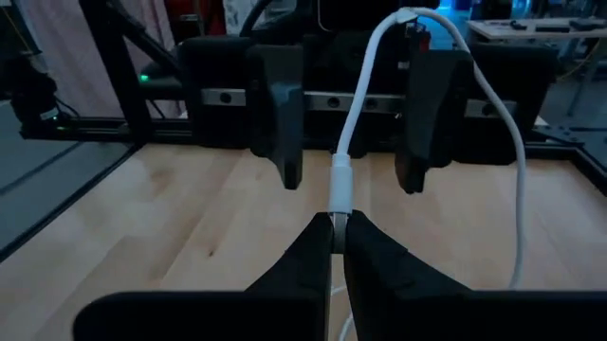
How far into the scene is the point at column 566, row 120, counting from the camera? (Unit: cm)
Around 222.7 centimetres

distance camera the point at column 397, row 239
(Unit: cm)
Around 34.8 centimetres

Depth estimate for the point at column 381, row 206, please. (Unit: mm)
Around 395 millimetres

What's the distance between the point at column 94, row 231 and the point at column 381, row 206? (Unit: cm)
Around 36.0 centimetres

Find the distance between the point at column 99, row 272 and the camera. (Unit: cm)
Around 32.6 centimetres

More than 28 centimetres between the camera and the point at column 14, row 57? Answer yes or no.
Yes

